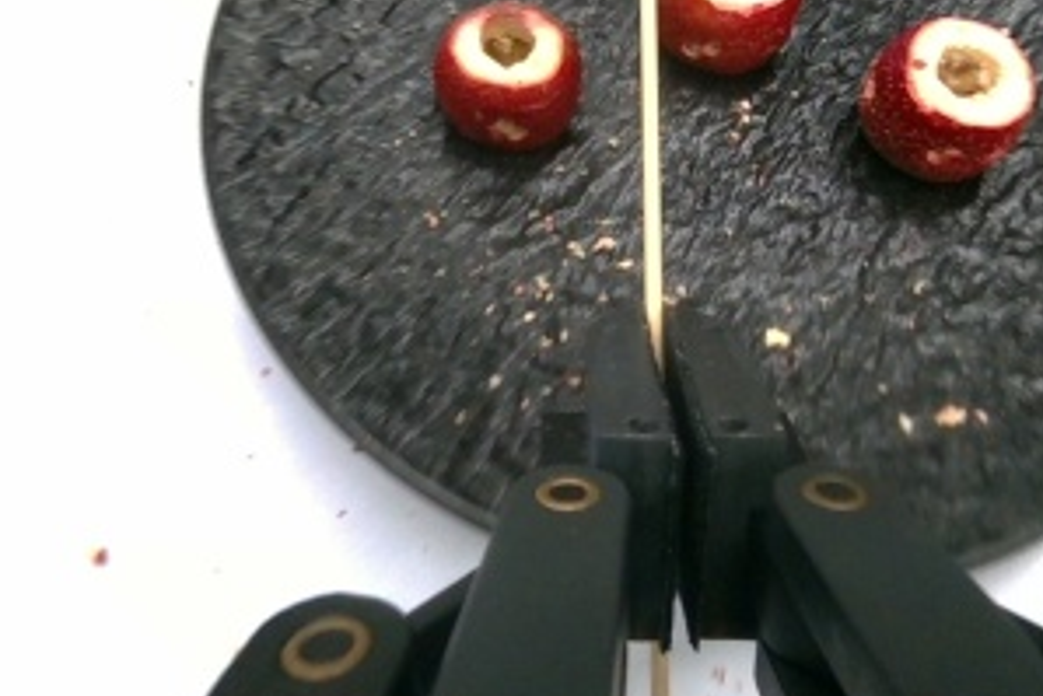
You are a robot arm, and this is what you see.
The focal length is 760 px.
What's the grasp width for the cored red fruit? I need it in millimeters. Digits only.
28

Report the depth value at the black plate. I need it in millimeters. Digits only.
134

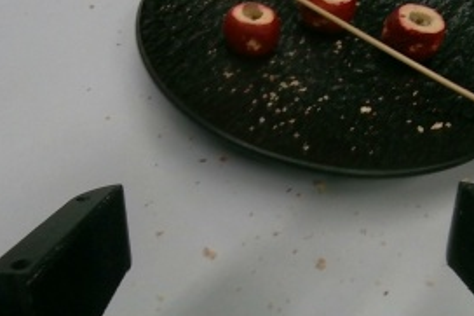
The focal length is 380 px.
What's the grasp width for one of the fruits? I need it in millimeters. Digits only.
29

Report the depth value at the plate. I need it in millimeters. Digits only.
163

